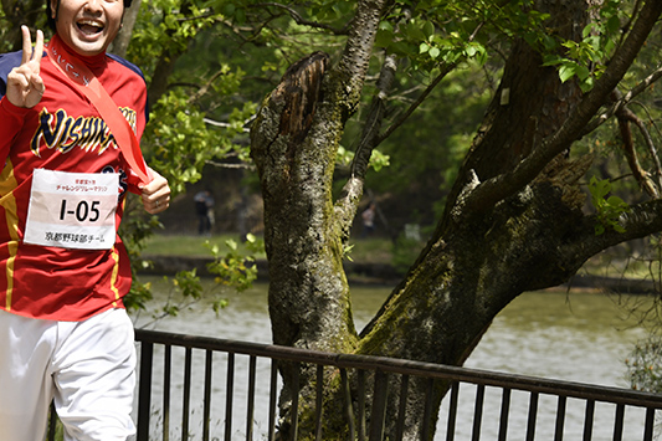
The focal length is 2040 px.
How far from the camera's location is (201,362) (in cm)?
3378

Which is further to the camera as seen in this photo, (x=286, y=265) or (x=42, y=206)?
(x=286, y=265)

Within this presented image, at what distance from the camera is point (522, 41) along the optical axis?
485 inches

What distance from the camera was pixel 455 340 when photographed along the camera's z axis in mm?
11097

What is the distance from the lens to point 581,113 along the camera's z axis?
9357mm

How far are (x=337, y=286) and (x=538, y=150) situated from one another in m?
1.39

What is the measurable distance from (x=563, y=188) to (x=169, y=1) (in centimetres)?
669

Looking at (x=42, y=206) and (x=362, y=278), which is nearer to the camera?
(x=42, y=206)

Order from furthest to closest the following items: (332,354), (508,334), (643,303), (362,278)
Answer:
(362,278) > (508,334) > (643,303) > (332,354)

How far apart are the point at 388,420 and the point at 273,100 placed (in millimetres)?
1828

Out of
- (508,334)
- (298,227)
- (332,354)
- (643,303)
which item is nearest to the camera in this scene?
(332,354)

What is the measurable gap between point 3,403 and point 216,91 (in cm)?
1310

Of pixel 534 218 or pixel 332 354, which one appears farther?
pixel 534 218

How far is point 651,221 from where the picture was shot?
35.3 feet

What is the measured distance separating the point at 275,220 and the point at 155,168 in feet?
22.3

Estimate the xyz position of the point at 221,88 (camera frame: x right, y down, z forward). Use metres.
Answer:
(-1.04, -1.25, 19.37)

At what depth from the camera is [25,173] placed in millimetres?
6680

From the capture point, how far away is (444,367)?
8040 millimetres

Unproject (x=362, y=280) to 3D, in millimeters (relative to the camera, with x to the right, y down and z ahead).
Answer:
(1189, 2283, 77939)

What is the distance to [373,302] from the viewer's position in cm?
6150

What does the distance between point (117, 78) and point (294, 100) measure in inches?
121

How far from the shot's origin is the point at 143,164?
23.9 feet

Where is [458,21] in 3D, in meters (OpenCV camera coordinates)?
(0.71, -1.11, 11.38)
